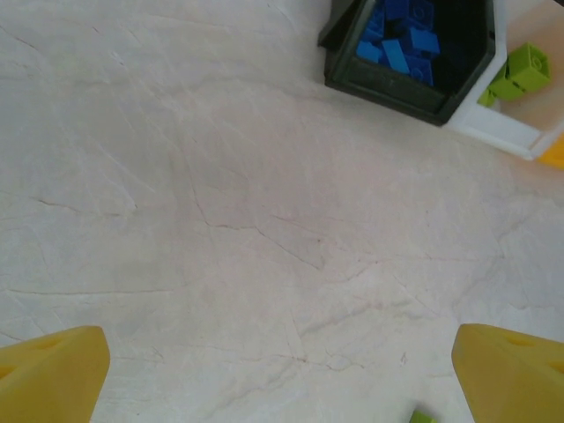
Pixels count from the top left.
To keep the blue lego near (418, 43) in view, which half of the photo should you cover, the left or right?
left
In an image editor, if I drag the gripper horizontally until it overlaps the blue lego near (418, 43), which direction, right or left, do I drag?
right
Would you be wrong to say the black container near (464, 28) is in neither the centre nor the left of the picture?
no
